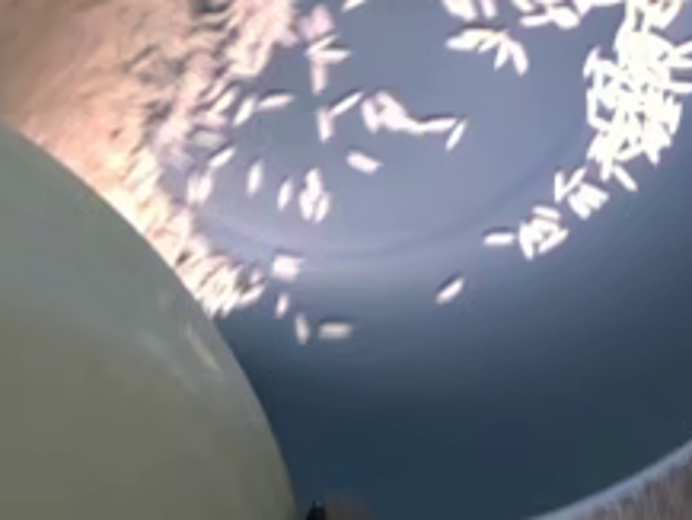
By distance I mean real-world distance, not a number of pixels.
how far the spot at (237, 183) from the spot at (397, 224)
=> around 3.5 cm
what is distance between the spot at (524, 486) and the spot at (234, 508)
=> around 13.1 cm
Give me the depth of the spot at (186, 196).
=> around 20.9 cm
Measure the straight-line distance from the spot at (617, 218) to the spot at (186, 196).
=> around 9.0 cm
